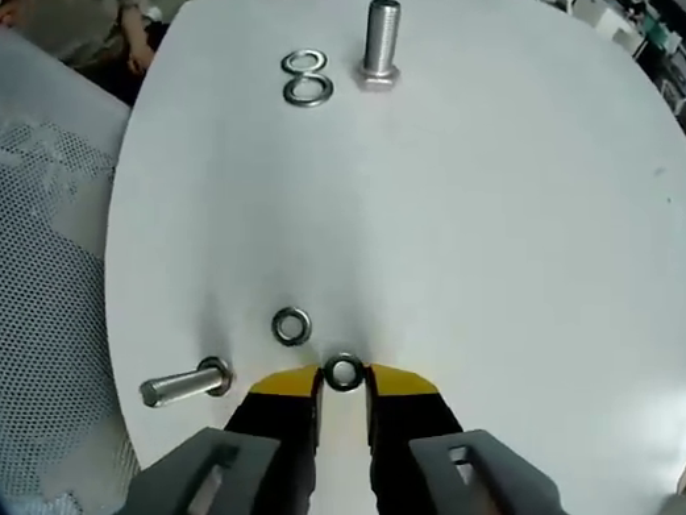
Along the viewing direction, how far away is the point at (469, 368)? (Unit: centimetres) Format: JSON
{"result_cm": 12.3}

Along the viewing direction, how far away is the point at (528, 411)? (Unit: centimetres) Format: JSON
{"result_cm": 11.4}

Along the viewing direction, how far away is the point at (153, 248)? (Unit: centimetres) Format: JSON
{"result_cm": 13.8}

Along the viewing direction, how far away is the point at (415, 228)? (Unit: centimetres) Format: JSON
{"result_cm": 14.1}

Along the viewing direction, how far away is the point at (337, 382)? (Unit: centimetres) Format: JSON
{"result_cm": 12.0}

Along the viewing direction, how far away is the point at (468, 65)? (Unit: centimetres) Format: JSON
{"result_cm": 18.0}

